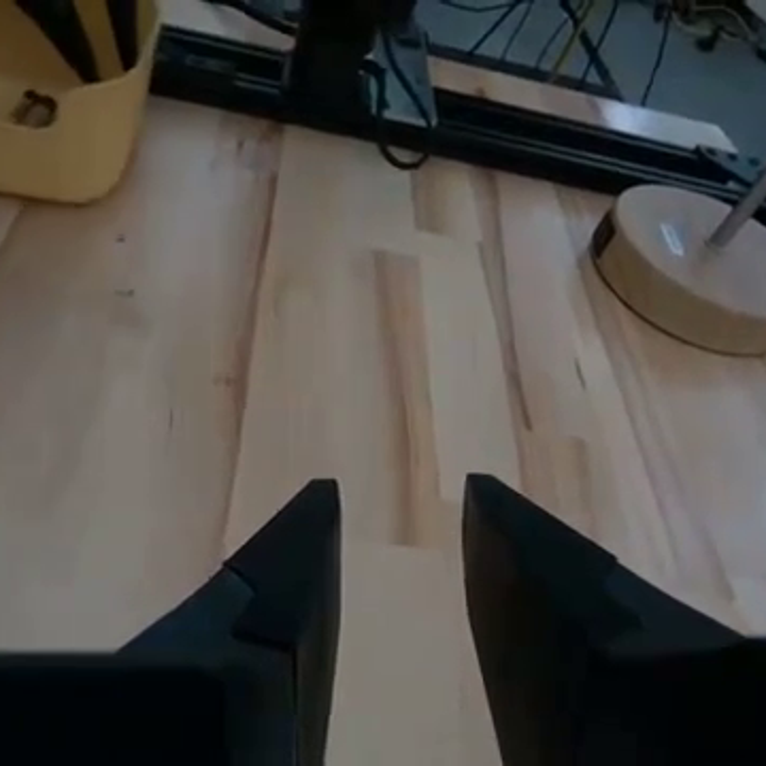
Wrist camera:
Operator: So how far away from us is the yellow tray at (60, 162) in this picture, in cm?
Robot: 37.2 centimetres
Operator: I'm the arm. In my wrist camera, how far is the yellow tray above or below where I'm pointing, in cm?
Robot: Up by 3.8 centimetres
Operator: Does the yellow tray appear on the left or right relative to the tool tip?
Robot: Left
